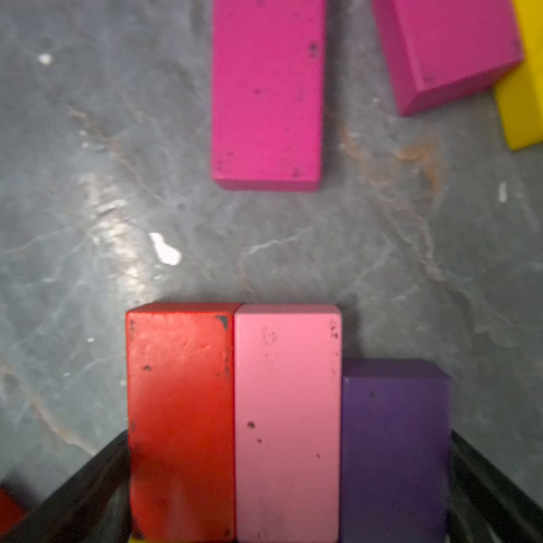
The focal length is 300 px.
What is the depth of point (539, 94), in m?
0.076
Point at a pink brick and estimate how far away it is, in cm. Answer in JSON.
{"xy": [289, 338], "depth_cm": 8.0}
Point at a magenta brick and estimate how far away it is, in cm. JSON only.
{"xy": [452, 46], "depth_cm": 7.5}
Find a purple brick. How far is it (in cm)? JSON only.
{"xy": [394, 392], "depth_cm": 8.0}
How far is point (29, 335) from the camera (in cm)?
9.7
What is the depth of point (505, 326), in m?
0.093
